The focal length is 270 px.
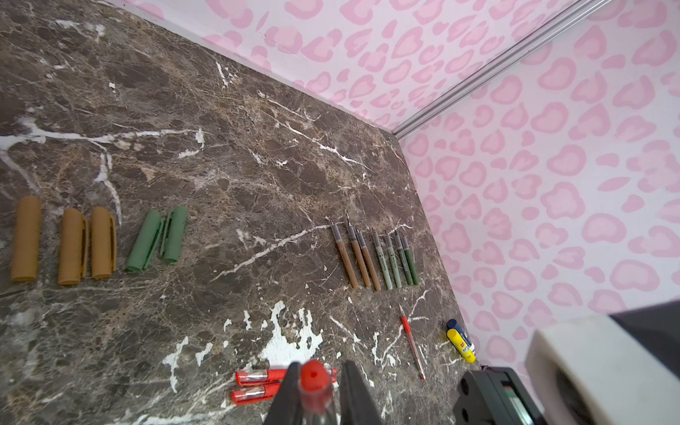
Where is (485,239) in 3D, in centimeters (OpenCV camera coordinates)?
(42.3, 7.5, 81.2)

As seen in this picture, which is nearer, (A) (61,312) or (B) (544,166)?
(A) (61,312)

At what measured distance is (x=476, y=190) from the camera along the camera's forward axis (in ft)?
2.71

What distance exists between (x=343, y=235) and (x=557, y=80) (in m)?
0.67

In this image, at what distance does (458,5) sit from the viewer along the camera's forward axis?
1.857 ft

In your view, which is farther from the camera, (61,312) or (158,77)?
(158,77)

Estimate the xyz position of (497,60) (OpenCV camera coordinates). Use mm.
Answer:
(421, -381, 766)

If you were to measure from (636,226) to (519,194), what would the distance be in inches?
8.79

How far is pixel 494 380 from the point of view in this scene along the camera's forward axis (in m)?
0.15

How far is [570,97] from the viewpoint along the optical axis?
2.293ft

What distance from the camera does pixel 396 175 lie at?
2.600 feet

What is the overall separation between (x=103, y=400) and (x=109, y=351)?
3.3 cm

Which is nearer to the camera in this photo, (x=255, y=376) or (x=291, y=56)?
(x=255, y=376)

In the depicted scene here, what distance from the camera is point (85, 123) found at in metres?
0.25

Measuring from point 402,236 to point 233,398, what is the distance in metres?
0.51

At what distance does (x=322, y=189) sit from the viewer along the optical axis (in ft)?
1.64

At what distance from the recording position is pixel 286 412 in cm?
6.7
